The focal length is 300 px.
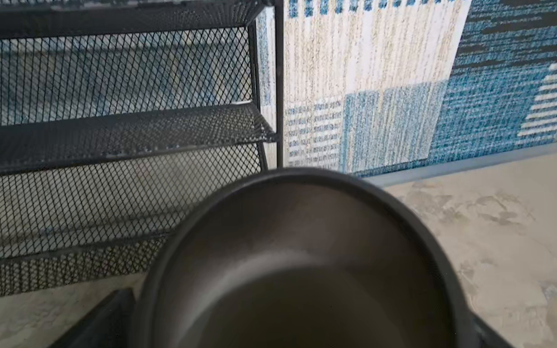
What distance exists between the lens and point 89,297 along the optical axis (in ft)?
0.974

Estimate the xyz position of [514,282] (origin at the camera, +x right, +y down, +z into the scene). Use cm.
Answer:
(21.6, 9.1, 29.3)

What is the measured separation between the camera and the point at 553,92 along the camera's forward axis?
1.292 ft

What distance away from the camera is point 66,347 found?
73 mm

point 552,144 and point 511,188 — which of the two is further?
point 552,144

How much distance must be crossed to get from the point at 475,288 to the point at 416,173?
5.83 inches

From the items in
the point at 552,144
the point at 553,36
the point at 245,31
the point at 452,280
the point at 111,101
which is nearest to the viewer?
the point at 452,280

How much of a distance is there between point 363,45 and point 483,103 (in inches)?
7.72

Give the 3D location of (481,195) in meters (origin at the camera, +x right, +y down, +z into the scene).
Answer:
(0.239, 0.021, 0.363)

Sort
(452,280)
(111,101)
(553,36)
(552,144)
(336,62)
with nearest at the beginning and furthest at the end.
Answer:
1. (452,280)
2. (111,101)
3. (336,62)
4. (553,36)
5. (552,144)

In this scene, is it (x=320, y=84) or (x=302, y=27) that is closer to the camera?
(x=302, y=27)

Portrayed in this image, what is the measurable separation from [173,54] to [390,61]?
0.728 ft

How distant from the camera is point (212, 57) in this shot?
0.870 feet

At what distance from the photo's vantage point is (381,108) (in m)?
0.353

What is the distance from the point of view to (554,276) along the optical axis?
295 mm

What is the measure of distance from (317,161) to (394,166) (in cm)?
11.5

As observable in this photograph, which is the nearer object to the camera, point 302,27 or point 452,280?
point 452,280

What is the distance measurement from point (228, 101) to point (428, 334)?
0.255 meters

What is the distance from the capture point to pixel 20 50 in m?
0.232

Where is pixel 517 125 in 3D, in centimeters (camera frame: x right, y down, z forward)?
(33.3, -6.4, 41.9)

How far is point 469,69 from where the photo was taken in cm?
34.4

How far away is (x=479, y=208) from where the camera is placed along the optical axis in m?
0.350

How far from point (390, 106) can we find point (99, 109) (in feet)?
1.010
